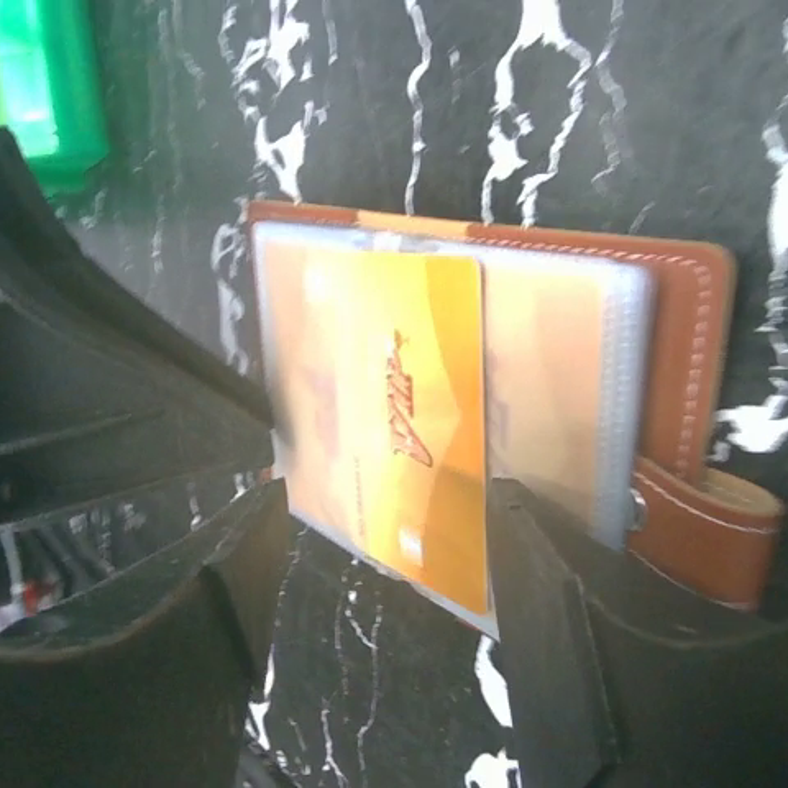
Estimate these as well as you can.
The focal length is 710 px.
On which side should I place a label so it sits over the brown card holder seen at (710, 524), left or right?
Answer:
right
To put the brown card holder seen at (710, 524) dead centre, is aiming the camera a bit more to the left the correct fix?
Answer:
no
